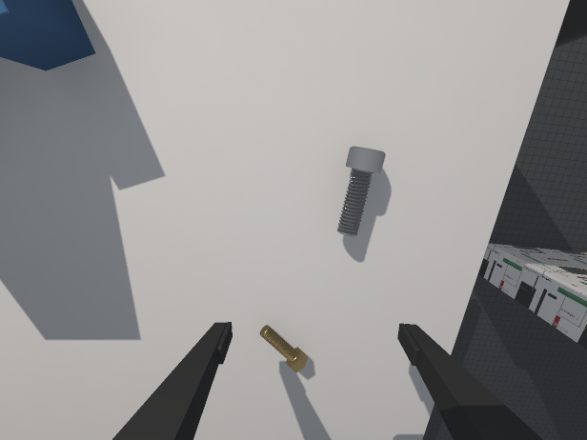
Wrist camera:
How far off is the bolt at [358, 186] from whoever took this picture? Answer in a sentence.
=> Its depth is about 132 mm.
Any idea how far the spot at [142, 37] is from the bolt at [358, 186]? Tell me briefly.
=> Roughly 130 mm in a straight line.
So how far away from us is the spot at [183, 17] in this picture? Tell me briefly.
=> Roughly 123 mm.
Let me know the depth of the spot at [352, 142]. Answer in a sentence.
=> It's about 139 mm away.
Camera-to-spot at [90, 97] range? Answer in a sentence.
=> It's roughly 133 mm from the lens.
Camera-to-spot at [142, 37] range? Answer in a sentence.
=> The spot at [142, 37] sits about 125 mm away.
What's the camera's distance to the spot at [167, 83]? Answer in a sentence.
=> I'd estimate 131 mm.
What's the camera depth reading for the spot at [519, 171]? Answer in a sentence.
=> It's about 907 mm away.
